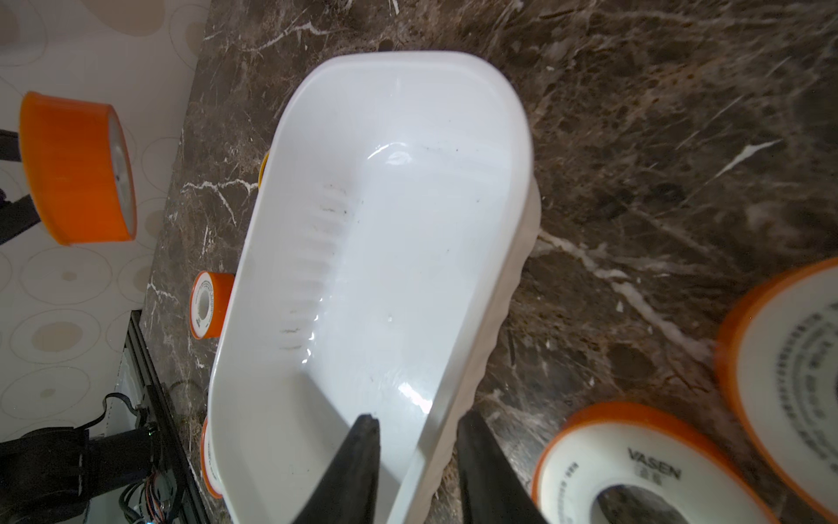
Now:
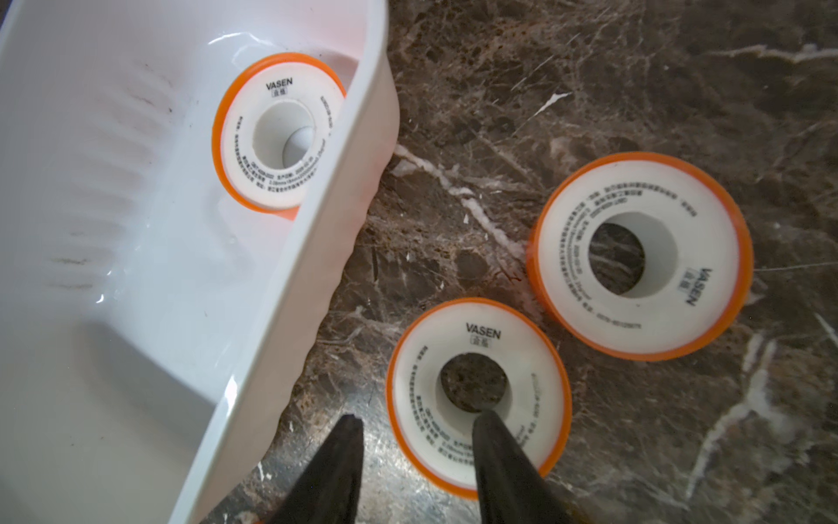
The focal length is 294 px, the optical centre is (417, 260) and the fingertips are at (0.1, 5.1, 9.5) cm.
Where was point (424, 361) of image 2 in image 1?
[574, 480]
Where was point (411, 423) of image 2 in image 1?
out of view
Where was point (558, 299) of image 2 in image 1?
[778, 449]
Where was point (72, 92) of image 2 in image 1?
[291, 217]
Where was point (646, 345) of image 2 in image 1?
out of view
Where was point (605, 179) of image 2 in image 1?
out of view
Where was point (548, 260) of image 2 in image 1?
[756, 389]
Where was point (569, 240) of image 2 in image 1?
[795, 366]
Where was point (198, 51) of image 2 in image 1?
[361, 164]
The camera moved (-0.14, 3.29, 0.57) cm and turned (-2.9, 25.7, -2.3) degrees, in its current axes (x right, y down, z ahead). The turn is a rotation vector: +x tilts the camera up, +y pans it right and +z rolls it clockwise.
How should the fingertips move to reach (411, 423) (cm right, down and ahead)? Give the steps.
Match in image 1: out of view, so can't triangulate
Depth ≈ 12.2 cm
Right of the camera ≈ -0.2 cm
Down from the camera ≈ 6.3 cm
Offset = (right, down, depth) - fingertips = (-0.2, 6.3, 12.2) - (0.1, 5.1, 9.5) = (-0.3, 1.2, 2.7) cm
Would closing now pinch that exact spot? no
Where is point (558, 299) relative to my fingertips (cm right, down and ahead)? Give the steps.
Match in image 1: (778, 449)
Lens distortion: small
Without the rotation = (778, 449) rotated by (2.9, -25.7, 2.3) degrees = (546, 384)
Disparity in y = 384 - 299 = 85 px
Pixels from centre = 384 - 260 = 124 px
Depth = (focal length * move down - pixels from centre * move ahead) / disparity = (294 * 3.29 - 124 * 0.57) / 85 = (967.26 - 70.68) / 85 = 896.58 / 85 = 10.5 cm
Right of the camera = (x - centre x) * depth / focal length = (558 - 417) * 10.5 / 294 = 5.0 cm
Down from the camera = (y - centre y) * depth / focal length = (299 - 260) * 10.5 / 294 = 1.4 cm
Offset = (right, down, depth) - fingertips = (5.0, 1.4, 10.5) - (0.1, 5.1, 9.5) = (4.9, -3.7, 1.0) cm
Would closing now pinch that exact spot? no
